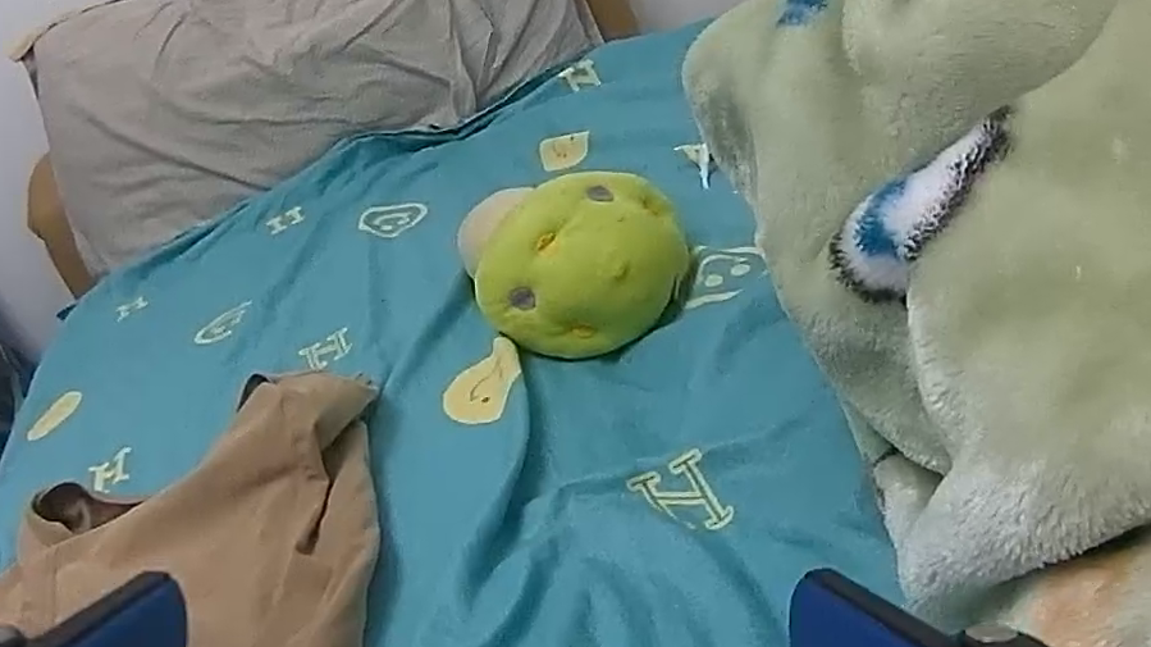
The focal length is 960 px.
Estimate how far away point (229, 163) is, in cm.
107.1
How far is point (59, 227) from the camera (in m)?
1.20
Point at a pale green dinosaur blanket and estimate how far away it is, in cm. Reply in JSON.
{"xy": [1117, 174], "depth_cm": 20.5}
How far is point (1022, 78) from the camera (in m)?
0.27
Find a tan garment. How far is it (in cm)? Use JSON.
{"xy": [270, 540], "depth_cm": 47.8}
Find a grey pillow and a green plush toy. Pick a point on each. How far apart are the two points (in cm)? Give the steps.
Grey pillow: pixel (192, 94), depth ≈ 106.2 cm
Green plush toy: pixel (576, 262), depth ≈ 56.0 cm
Gap across the image ≈ 47.9 cm
Depth gap = 106.2 − 56.0 = 50.2 cm
Straight-line distance = √(gap across the image² + depth gap²) = √(47.9² + 50.2²) = 69.4 cm
